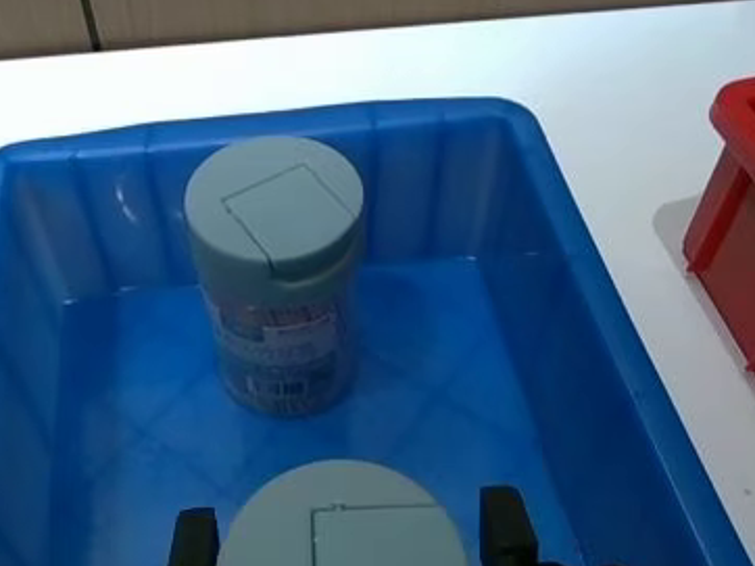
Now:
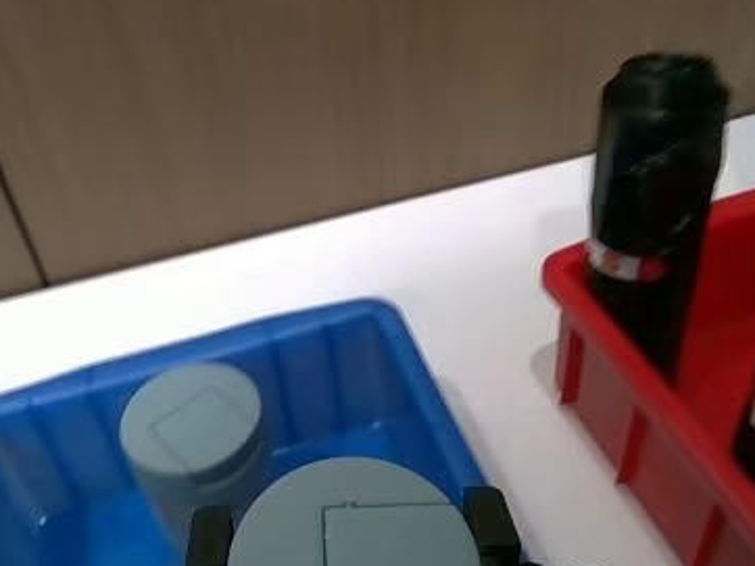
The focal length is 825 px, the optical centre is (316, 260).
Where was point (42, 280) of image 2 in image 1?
[94, 43]
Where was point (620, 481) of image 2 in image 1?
[751, 369]
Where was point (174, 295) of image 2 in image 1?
[243, 82]
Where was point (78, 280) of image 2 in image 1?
[134, 48]
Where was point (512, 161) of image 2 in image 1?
out of view
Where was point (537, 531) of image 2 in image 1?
hidden
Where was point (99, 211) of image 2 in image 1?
out of view
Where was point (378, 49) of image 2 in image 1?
out of view
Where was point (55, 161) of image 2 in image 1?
out of view
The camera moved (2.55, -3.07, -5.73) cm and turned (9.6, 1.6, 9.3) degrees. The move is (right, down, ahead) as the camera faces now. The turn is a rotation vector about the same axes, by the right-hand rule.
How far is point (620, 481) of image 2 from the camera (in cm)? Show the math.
Same point in image 1: (751, 369)
Lens distortion: small
With the camera's turn undone = (751, 369) rotated by (-9.6, -1.6, -9.3) degrees = (758, 438)
Parallax in x = 758 - 620 = 138 px
Pixels from centre = 758 - 316 = 442 px
Depth = (focal length · move right - pixels from centre · move ahead) / parallax = (825 · 2.55 - 442 · (-5.73)) / 138 = (2103.75 - (-2532.66)) / 138 = 4636.41 / 138 = 33.6 cm
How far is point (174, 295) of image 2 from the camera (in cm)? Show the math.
Same point in image 1: (243, 82)
Lens distortion: small
With the camera's turn undone = (243, 82) rotated by (-9.6, -1.6, -9.3) degrees = (205, 238)
Parallax in y = 238 - 295 = -57 px
Pixels from centre = 238 - 260 = -22 px
Depth = (focal length · move down - pixels from centre · move ahead) / parallax = (825 · (-3.07) - (-22) · (-5.73)) / (-57) = (-2532.75 - 126.06) / (-57) = -2658.81 / (-57) = 46.6 cm
